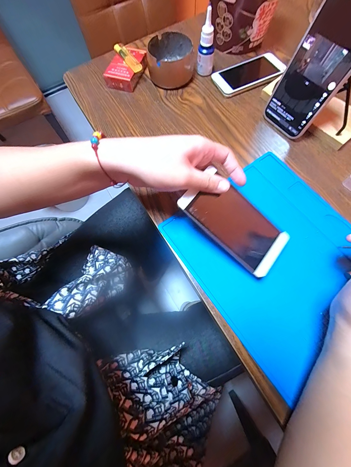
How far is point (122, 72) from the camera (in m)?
0.394
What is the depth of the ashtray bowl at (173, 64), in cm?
39.4
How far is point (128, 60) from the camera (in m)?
0.387
